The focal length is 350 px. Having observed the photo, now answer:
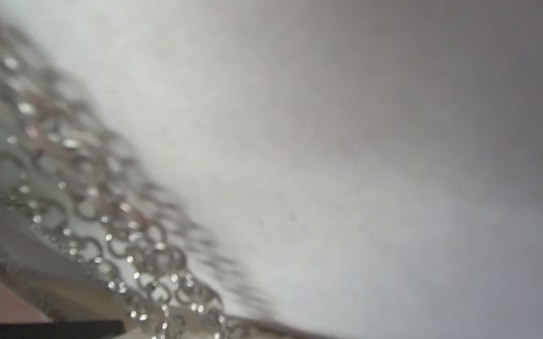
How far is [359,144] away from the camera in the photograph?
0.045 m

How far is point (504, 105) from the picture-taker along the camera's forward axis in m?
0.038

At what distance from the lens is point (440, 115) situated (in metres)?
0.040

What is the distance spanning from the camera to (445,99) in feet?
0.127

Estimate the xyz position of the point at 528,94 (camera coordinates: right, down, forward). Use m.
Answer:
(0.024, -0.007, 0.037)

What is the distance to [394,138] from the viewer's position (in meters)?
0.043

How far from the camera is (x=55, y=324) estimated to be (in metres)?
0.102

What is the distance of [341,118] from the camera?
43 mm

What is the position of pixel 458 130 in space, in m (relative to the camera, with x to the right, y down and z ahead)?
(0.020, -0.004, 0.041)

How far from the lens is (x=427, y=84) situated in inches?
1.50

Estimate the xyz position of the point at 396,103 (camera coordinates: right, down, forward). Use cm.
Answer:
(1.3, -0.7, 4.0)

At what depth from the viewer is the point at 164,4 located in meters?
0.037
